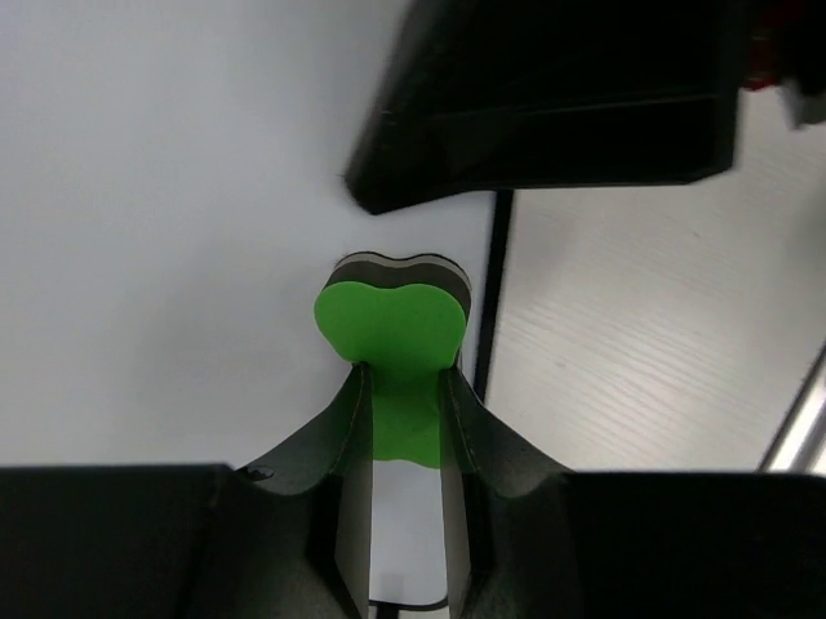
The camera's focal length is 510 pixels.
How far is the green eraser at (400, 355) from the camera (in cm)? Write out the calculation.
Physical span ~ 3.3 cm
Edge pixels: (330, 343), (451, 365)
Apparent span = sqrt((451 - 330)**2 + (365 - 343)**2) = 123 px
Distance from the camera = focal length * physical span / apparent span = 510 * 3.3 / 123 = 13.7 cm
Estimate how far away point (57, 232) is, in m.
0.152
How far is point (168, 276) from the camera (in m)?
0.154
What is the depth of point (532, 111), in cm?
9.4
